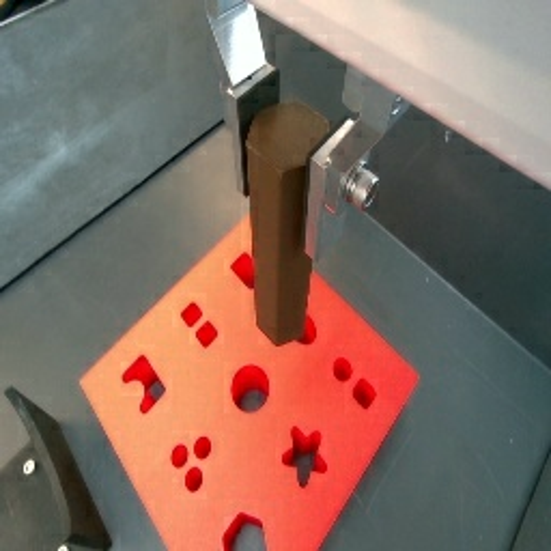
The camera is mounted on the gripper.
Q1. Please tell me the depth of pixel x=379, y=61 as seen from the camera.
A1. 74mm

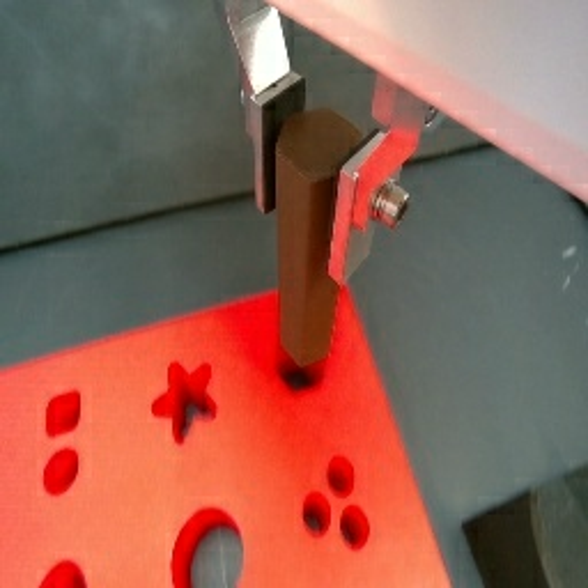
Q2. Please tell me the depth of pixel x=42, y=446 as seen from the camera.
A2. 196mm

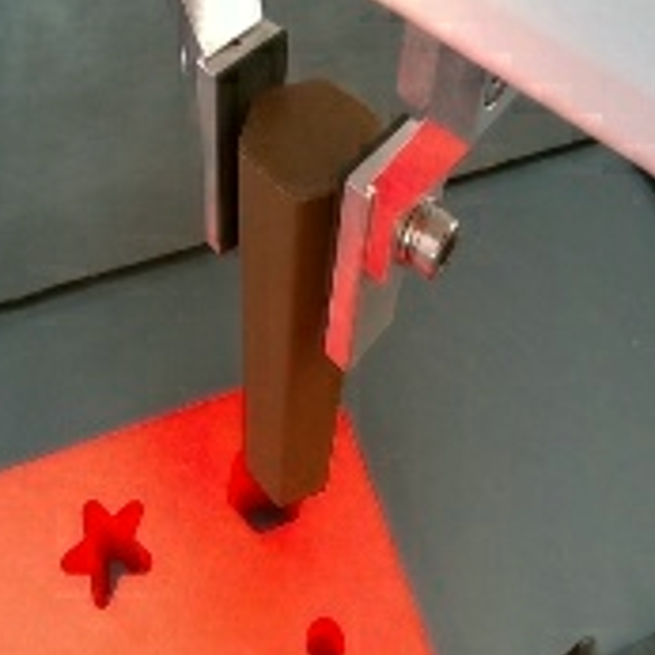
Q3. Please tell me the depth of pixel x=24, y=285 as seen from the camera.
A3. 347mm

